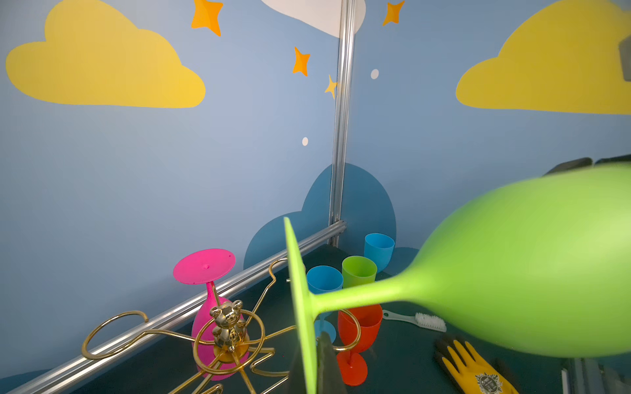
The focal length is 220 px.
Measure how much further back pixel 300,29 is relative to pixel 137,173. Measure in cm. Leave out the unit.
15.4
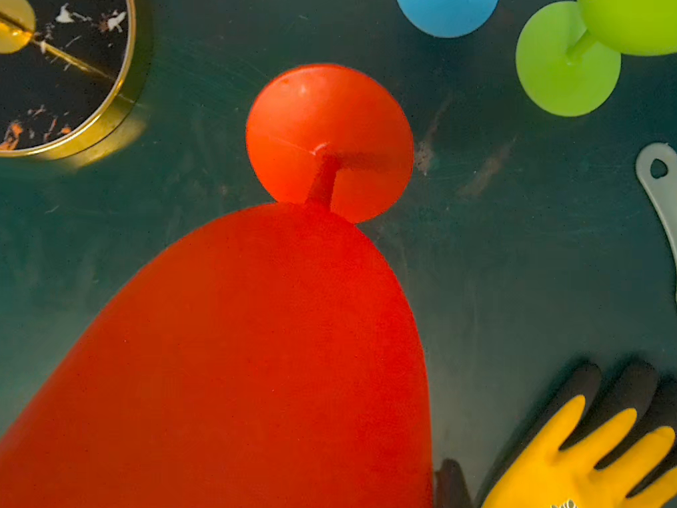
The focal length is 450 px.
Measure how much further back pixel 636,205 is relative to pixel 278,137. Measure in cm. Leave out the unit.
10.5
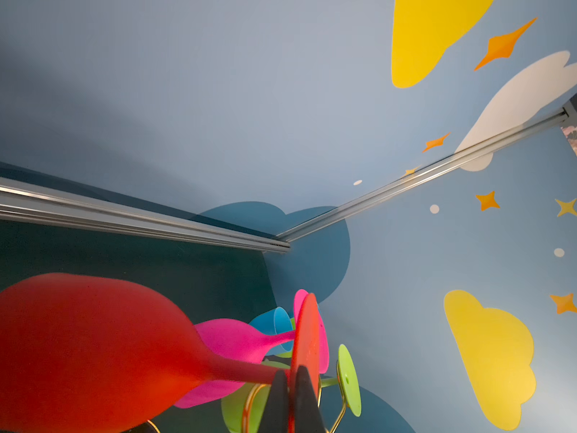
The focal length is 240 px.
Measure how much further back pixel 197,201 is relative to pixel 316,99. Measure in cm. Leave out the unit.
14.9
